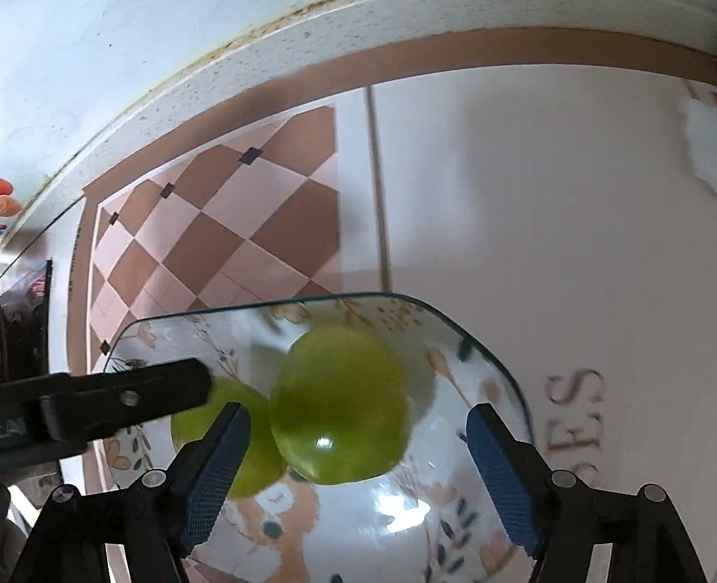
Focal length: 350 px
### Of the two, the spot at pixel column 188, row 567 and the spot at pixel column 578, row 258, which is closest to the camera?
The spot at pixel column 578, row 258

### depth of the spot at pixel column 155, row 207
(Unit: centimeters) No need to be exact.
24 centimetres

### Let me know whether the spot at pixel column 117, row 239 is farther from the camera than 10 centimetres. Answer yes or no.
Yes

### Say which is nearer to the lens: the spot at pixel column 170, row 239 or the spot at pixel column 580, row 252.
The spot at pixel column 580, row 252

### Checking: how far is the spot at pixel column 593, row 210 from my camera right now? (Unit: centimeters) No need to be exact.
14 centimetres

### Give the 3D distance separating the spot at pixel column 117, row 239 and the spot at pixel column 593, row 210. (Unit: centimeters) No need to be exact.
35 centimetres

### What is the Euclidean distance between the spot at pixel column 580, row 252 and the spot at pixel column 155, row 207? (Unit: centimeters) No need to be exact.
29 centimetres

